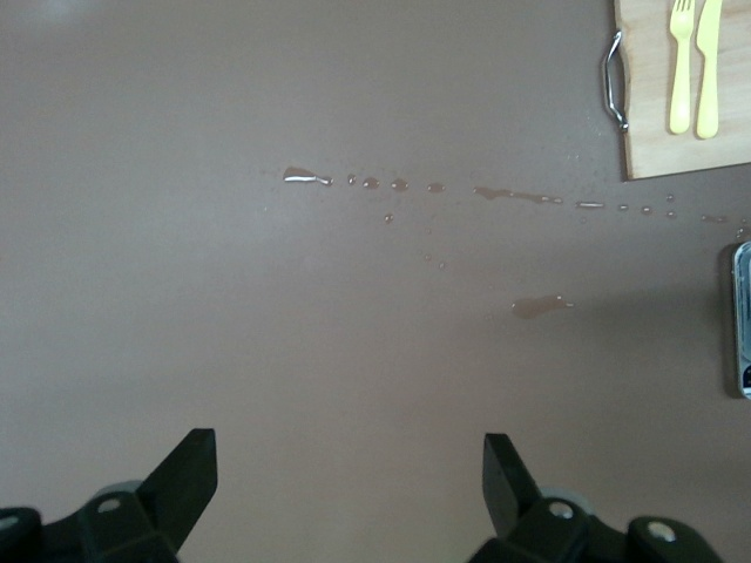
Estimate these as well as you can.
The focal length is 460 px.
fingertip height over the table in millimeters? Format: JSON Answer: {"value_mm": 443}
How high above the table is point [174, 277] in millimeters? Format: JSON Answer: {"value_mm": 0}
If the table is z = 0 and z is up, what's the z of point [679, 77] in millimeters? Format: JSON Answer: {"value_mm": 18}
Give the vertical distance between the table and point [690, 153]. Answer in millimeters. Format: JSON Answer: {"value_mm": 16}
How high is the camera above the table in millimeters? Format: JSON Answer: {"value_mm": 596}
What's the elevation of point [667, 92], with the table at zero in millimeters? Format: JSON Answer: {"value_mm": 16}
